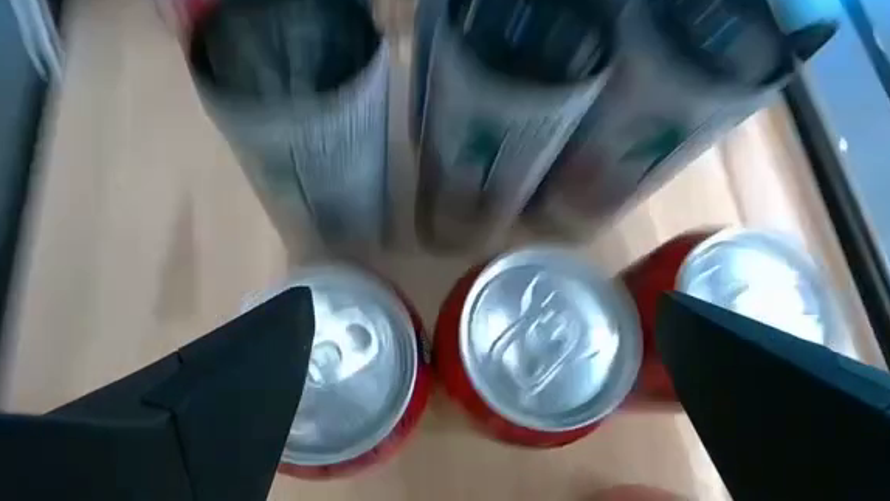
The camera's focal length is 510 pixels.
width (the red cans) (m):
0.06
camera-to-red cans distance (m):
0.15
